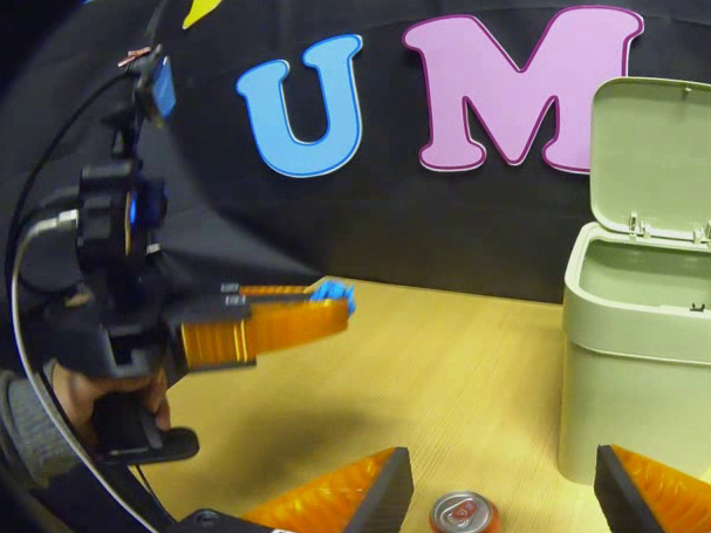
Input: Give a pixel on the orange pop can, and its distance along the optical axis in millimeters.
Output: (x=467, y=525), 213 mm
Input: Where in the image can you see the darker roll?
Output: not found
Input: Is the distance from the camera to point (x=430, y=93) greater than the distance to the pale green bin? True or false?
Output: true
